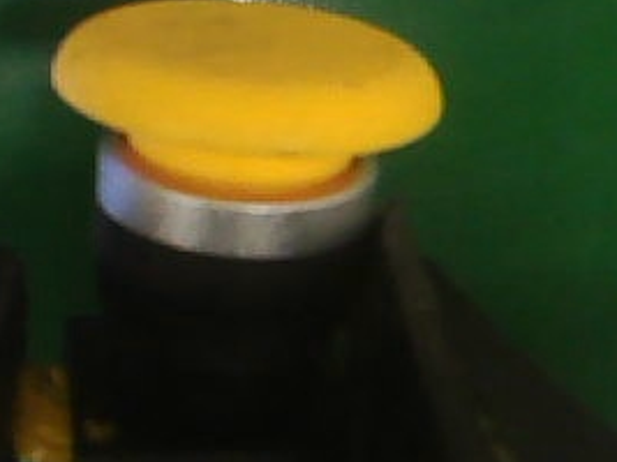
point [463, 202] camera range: 0.172 m
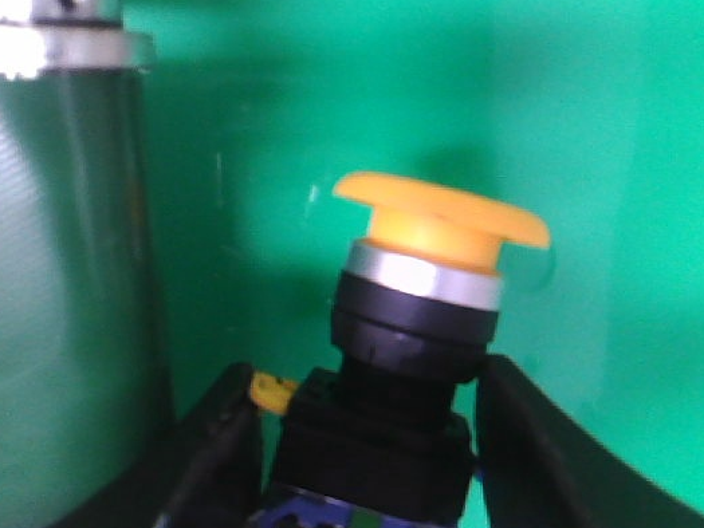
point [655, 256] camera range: 0.182 m
